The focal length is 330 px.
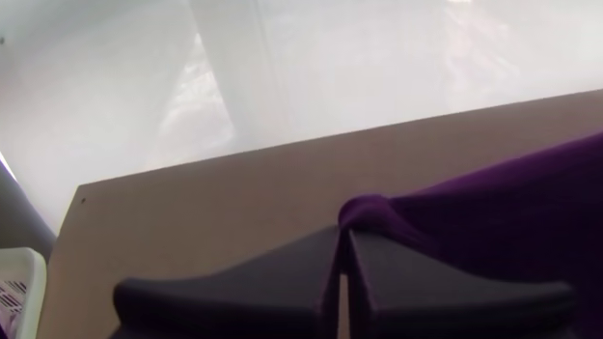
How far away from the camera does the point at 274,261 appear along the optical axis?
7.0cm

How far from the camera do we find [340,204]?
24.7 cm

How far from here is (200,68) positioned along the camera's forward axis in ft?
1.274

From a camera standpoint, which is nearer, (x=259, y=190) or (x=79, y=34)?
(x=259, y=190)

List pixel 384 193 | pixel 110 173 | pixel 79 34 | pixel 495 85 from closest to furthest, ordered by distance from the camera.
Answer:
1. pixel 384 193
2. pixel 79 34
3. pixel 495 85
4. pixel 110 173

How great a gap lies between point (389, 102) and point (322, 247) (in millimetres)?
379

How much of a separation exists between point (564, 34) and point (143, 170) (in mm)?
682

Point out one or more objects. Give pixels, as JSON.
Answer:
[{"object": "shirt", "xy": [578, 170]}]

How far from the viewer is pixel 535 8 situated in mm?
327

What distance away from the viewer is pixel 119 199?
30.3cm

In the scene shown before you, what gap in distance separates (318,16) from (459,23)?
0.177 meters

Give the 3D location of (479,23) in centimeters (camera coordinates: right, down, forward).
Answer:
(22.4, -18.5, 35.0)

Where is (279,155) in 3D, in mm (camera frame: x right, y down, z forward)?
(-20, -12, 299)

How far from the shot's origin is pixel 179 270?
0.763 feet

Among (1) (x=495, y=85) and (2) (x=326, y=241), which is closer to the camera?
(2) (x=326, y=241)

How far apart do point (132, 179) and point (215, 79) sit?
0.162m

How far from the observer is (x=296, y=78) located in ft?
1.324

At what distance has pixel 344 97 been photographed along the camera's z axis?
0.421 meters
